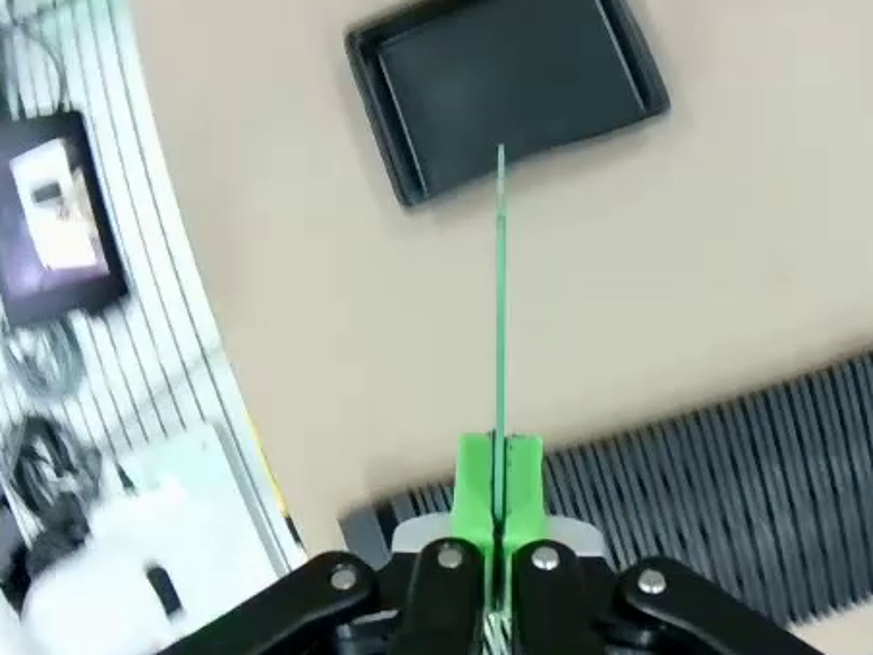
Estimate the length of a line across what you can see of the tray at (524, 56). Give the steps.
True size ≈ 19.1 cm
Edges: (369, 118), (631, 18)
Apparent size = √((631 − 369)² + (118 − 18)²) = 280 px
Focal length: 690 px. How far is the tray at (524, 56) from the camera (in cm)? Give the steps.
Distance from the camera = focal length × true size ÷ apparent size = 690 × 19.1 ÷ 280 = 47.1 cm
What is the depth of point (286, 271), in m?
0.51
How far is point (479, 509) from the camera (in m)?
0.12
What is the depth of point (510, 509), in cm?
12.3
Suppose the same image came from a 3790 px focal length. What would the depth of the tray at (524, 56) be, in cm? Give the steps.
Distance from the camera = focal length × true size ÷ apparent size = 3790 × 19.1 ÷ 280 = 258.5 cm
